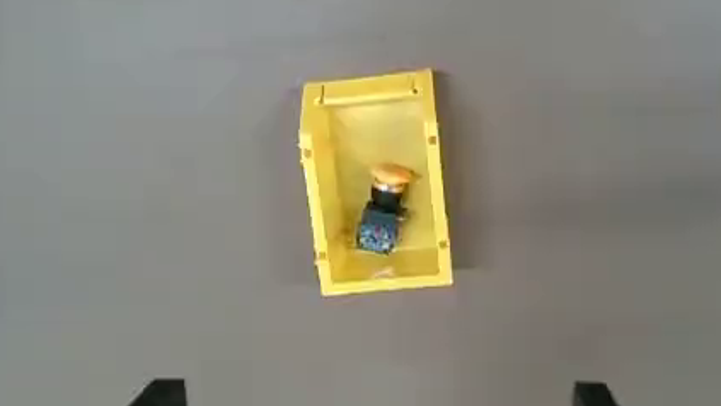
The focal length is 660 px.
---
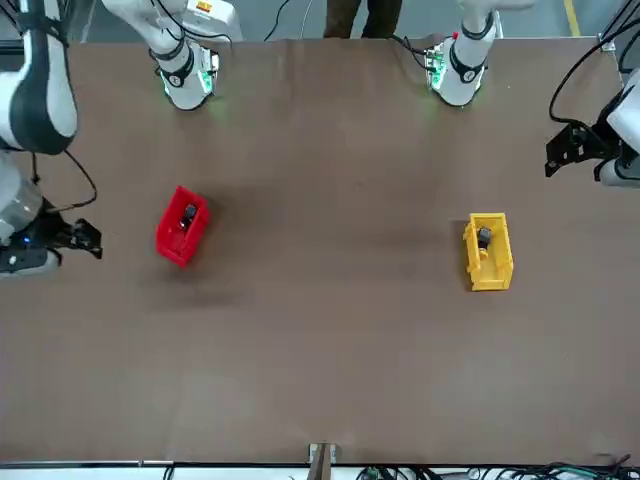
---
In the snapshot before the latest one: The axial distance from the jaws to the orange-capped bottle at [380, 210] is 0.436 m.
